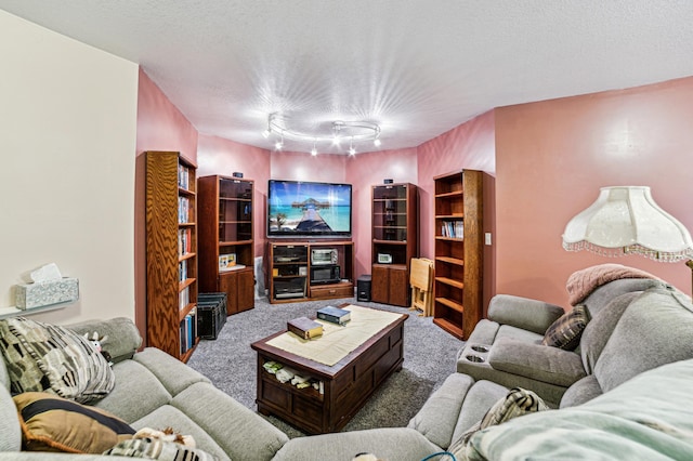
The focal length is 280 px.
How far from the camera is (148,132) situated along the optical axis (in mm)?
2498

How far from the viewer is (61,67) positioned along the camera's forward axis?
1.89 m

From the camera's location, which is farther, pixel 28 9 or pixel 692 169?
pixel 692 169

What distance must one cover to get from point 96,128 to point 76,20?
0.66 metres

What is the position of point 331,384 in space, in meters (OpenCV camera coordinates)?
(-0.09, 0.91, 1.64)

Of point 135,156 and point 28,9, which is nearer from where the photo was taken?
point 28,9

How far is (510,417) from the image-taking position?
0.76 meters

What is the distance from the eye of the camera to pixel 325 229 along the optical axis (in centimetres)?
503

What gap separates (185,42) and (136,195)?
1243 mm

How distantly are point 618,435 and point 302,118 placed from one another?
3.58 m

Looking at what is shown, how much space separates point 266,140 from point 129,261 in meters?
2.72

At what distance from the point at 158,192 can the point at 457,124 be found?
3.48m

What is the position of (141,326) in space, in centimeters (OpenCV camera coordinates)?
(-175, 82, 237)

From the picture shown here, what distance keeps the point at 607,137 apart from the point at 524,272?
57.7 inches

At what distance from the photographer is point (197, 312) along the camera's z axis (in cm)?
311

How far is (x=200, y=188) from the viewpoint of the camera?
390 cm

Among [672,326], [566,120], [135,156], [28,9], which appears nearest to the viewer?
[672,326]

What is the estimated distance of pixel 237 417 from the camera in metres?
1.33

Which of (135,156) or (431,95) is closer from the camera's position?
(135,156)

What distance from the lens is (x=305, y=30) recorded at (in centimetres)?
181

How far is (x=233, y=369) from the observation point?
2.52 meters

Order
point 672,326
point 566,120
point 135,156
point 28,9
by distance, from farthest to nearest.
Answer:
1. point 566,120
2. point 135,156
3. point 28,9
4. point 672,326

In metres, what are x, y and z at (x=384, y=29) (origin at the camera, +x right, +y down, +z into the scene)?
(0.25, -1.29, 1.78)
